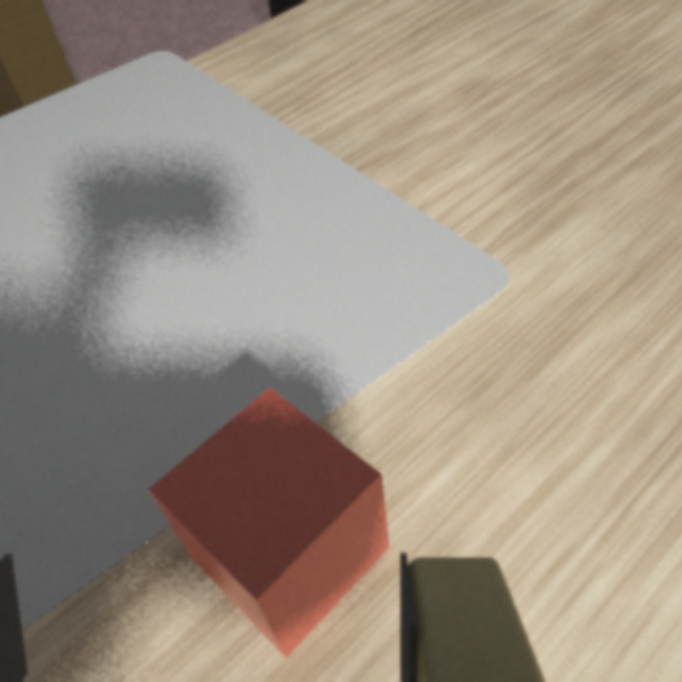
- does the gripper's pointing line pass within 20 mm of the cube at (x=277, y=516)
- Yep
- How far must the jaws travel forward to reach the level of the surface at (x=656, y=448)?
- 83 mm
- Should you shift left or right to be lined up with the surface at (x=656, y=448)?
- Right
- Along the gripper's forward direction, how far do the fingertips have left to the cube at (x=277, y=516)?
- 40 mm
